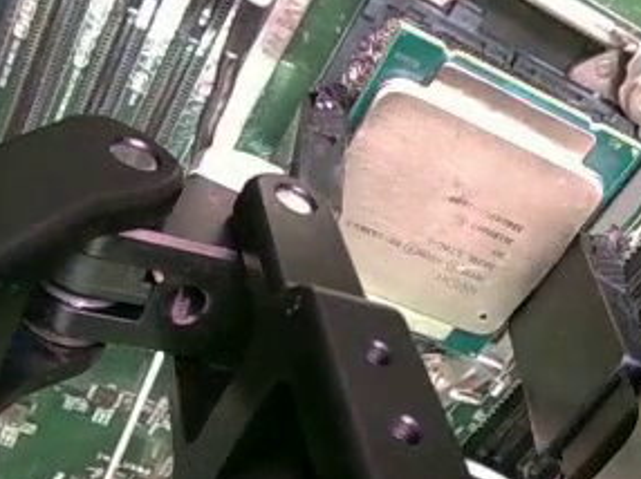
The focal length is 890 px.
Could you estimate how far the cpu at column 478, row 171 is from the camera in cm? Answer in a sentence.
The camera sees the cpu at column 478, row 171 at a depth of 14.3 centimetres.
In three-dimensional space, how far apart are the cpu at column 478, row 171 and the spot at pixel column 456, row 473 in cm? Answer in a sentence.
In the real scene, the cpu at column 478, row 171 and the spot at pixel column 456, row 473 are separated by 7.4 centimetres, point to point.
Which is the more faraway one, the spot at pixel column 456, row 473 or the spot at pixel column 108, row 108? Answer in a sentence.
Measured from the camera, the farther of the spot at pixel column 456, row 473 and the spot at pixel column 108, row 108 is the spot at pixel column 108, row 108.
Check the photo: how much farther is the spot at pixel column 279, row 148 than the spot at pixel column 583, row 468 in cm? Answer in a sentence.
The additional distance from the camera to the spot at pixel column 279, row 148, beyond the spot at pixel column 583, row 468, is 3.2 centimetres.
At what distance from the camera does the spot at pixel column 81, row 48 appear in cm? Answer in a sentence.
In this image, the depth of the spot at pixel column 81, row 48 is roughly 14.7 centimetres.
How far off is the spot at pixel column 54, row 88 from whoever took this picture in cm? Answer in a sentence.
The spot at pixel column 54, row 88 lies at roughly 15.1 centimetres from the camera.
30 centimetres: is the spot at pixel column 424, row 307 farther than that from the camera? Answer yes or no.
No.
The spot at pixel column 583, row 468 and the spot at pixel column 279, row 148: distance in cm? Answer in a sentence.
The vector from the spot at pixel column 583, row 468 to the spot at pixel column 279, row 148 has a length of 7.4 centimetres.
